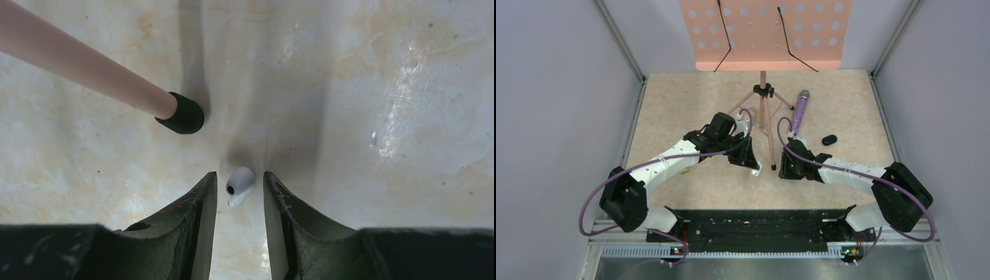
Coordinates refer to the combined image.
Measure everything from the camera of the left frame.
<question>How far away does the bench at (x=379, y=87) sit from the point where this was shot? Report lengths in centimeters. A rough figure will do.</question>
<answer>12 centimeters</answer>
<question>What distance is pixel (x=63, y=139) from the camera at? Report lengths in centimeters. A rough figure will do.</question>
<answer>19 centimeters</answer>
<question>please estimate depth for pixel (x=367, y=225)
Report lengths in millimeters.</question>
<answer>144 millimeters</answer>
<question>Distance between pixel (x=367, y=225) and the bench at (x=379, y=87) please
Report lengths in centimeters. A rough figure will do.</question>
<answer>8 centimeters</answer>
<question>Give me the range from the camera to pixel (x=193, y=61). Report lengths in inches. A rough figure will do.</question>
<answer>5 inches</answer>
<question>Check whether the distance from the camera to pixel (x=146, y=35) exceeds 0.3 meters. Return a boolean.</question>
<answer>False</answer>
